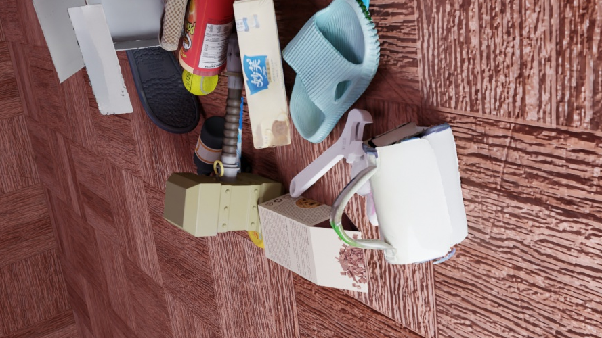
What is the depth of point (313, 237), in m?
0.922
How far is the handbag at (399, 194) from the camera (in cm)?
69.6
